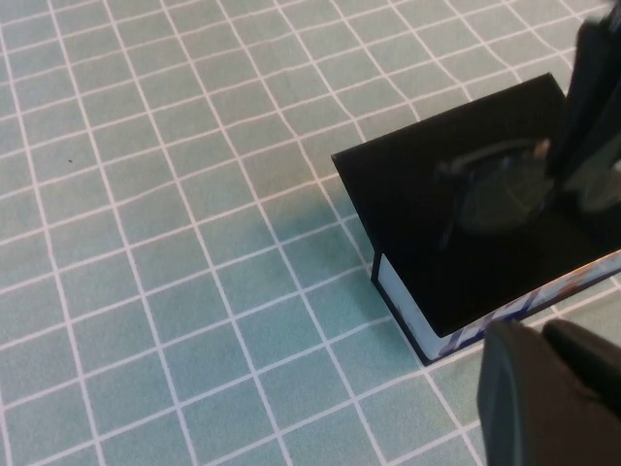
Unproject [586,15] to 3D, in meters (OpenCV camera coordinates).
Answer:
(0.247, -0.200, 0.522)

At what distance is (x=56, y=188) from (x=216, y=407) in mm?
210

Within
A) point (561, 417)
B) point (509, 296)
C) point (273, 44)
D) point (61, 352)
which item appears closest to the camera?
point (561, 417)

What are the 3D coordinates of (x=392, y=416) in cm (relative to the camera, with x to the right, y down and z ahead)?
(4.9, 10.2, 33.9)

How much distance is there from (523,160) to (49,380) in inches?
11.96

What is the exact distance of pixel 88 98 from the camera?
0.485 metres

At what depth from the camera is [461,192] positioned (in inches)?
13.62

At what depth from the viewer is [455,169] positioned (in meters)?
0.355

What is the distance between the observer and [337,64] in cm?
49.9

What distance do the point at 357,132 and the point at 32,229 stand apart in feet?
0.815

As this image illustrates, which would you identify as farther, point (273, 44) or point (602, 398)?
point (273, 44)

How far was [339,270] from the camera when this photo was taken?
39.2 centimetres

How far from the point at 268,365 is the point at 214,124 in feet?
0.676

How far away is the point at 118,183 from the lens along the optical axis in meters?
0.437

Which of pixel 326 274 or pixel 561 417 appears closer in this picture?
pixel 561 417

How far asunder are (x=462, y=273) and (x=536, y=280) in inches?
1.61

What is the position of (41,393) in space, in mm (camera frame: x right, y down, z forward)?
(-159, 91, 353)

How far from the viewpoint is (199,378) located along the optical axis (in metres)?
0.355

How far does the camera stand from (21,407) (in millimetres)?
349

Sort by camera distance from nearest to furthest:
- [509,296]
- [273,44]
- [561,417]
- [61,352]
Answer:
1. [561,417]
2. [509,296]
3. [61,352]
4. [273,44]

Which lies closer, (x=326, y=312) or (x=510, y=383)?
(x=510, y=383)

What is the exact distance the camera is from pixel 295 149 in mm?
450

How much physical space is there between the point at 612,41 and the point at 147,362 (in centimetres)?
29.7
